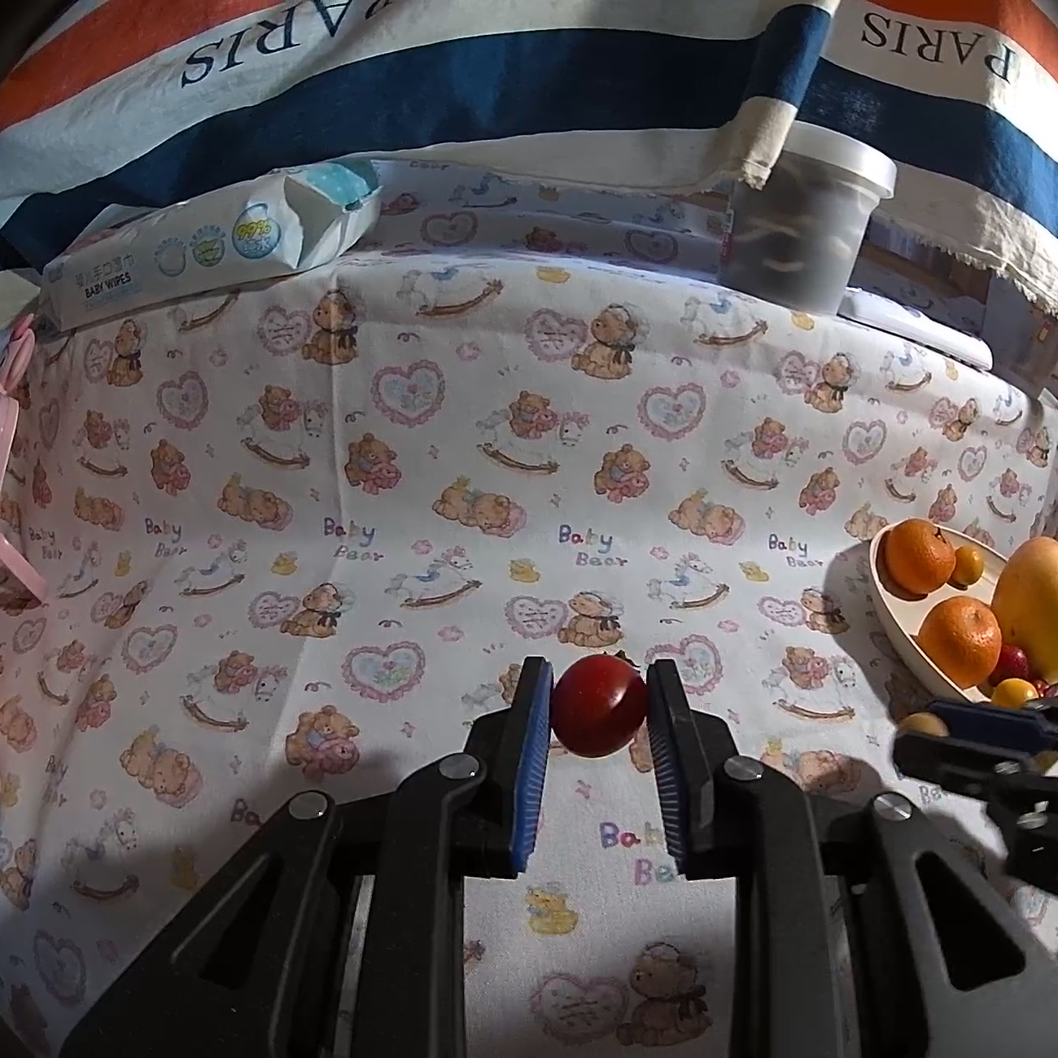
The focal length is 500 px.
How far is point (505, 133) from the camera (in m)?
0.192
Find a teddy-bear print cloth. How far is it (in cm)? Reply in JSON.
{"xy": [400, 488], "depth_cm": 24.8}
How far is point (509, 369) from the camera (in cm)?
22.3
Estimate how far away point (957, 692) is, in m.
0.182
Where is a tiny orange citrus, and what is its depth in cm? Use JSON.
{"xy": [967, 561], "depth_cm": 28.5}
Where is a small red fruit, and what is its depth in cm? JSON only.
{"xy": [599, 707], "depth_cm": 11.3}
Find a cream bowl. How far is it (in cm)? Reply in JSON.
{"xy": [896, 626], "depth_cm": 21.8}
